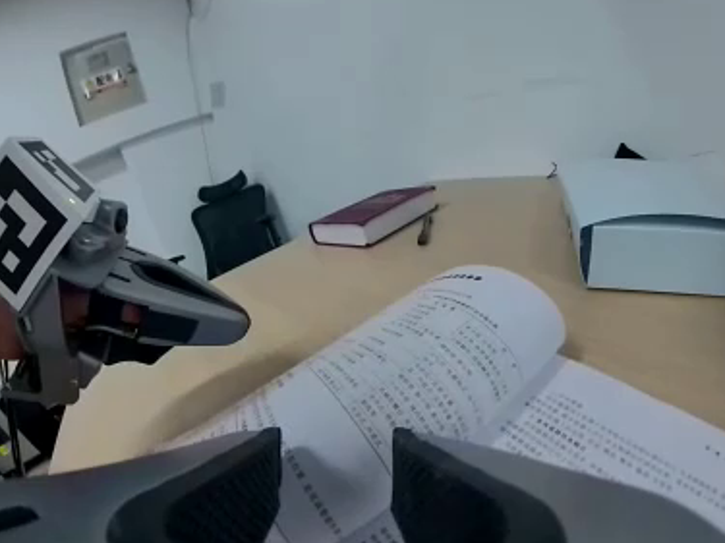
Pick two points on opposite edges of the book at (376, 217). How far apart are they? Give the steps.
Actual size ≈ 23.9 cm
Endpoints: (320, 243), (433, 192)
Apparent size = sqrt((433 - 320)^2 + (243 - 192)^2) = 124 px
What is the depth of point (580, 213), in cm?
21.4
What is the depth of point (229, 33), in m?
1.254
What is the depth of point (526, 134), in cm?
58.0
